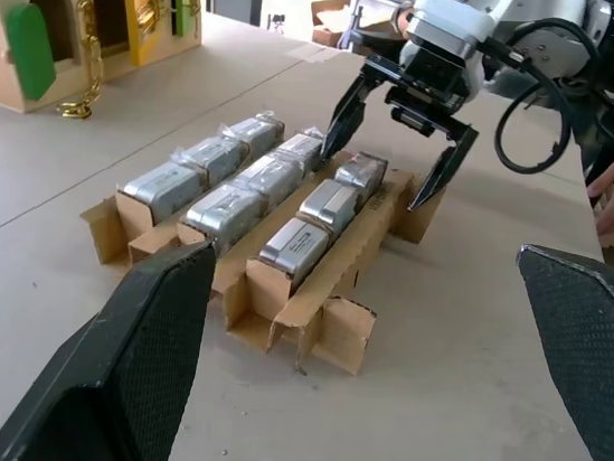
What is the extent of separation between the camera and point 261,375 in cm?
22.2

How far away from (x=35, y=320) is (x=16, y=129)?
21.4 cm

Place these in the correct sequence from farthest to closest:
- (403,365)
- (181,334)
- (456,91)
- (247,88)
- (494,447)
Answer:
(247,88), (456,91), (403,365), (494,447), (181,334)

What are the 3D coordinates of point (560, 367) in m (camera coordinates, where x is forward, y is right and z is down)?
(0.083, 0.049, 0.026)

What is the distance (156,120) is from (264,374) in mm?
293

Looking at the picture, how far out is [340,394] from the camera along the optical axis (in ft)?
0.72

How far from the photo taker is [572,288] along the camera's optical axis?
0.260 ft

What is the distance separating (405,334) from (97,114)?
33.9 centimetres

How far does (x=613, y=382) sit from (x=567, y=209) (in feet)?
1.27

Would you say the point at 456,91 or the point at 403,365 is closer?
the point at 403,365

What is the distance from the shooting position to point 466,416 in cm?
21.8

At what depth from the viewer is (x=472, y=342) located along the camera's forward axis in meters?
0.26

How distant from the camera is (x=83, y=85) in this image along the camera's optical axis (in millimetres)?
434

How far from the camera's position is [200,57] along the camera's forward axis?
57.5cm

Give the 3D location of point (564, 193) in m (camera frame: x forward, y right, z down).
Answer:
(0.424, 0.253, -0.037)

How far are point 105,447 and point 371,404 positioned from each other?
175mm

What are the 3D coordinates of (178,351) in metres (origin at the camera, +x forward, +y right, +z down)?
(0.079, -0.023, 0.022)

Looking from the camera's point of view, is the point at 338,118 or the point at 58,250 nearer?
the point at 58,250

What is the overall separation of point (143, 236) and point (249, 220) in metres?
0.06

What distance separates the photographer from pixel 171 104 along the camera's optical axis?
454 millimetres

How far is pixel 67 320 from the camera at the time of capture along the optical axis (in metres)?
0.23

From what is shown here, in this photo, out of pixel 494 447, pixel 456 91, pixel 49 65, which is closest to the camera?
pixel 494 447

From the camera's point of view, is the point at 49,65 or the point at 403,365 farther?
the point at 49,65
